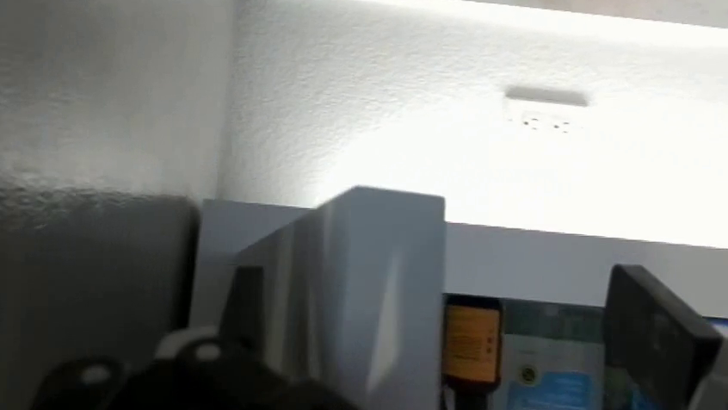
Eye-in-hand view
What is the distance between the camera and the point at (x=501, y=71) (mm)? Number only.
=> 849
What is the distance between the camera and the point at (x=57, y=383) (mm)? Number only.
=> 101
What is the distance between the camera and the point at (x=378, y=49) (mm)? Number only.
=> 832
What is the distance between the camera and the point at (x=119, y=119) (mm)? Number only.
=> 287
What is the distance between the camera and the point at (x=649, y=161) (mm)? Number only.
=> 859
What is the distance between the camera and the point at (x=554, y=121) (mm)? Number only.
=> 847
